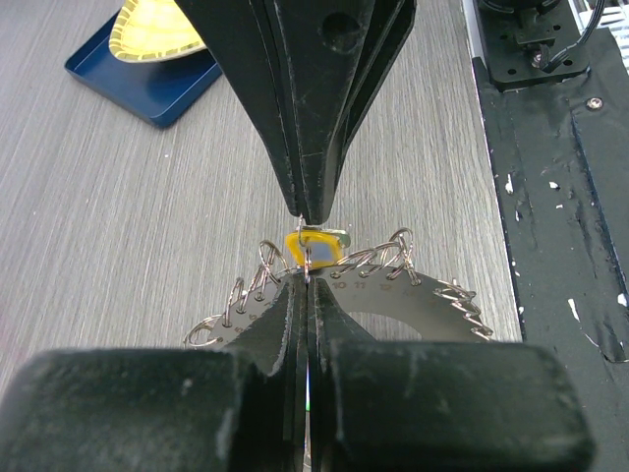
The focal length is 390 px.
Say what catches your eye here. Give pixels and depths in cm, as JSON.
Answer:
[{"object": "yellow-tagged key", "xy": [314, 248], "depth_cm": 15.1}]

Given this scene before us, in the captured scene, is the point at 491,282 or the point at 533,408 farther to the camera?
the point at 491,282

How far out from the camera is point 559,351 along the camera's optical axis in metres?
0.226

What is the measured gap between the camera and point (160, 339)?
0.294m

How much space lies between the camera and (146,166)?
1.234ft

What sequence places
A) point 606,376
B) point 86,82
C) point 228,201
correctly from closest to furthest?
point 606,376
point 228,201
point 86,82

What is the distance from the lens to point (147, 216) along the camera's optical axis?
0.349m

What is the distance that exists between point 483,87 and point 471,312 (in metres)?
0.229

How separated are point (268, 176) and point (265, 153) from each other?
0.083 feet

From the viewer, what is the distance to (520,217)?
0.866ft

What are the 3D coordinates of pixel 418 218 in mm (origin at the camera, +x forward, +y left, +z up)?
(283, -75, 14)

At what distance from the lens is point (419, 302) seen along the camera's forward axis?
0.162 metres

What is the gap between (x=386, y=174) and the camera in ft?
1.001

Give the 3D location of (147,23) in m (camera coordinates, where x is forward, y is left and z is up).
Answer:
(0.445, 0.195, 0.251)

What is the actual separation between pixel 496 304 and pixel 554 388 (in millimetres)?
236

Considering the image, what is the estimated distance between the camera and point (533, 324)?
0.235 meters

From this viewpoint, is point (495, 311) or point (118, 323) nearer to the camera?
point (495, 311)

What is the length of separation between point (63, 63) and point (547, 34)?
1.802 feet
